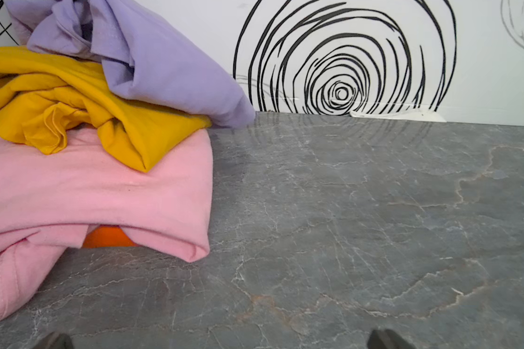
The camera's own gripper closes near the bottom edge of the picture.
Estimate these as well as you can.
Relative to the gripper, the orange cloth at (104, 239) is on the left.
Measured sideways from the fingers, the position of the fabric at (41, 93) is 135 millimeters to the left.
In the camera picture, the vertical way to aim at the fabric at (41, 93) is up.
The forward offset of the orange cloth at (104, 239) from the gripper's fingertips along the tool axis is 138 millimeters.
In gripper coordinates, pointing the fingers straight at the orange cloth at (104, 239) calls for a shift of 92 millimeters to the left and 75 millimeters down.
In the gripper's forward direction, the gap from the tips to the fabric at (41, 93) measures 175 millimeters.
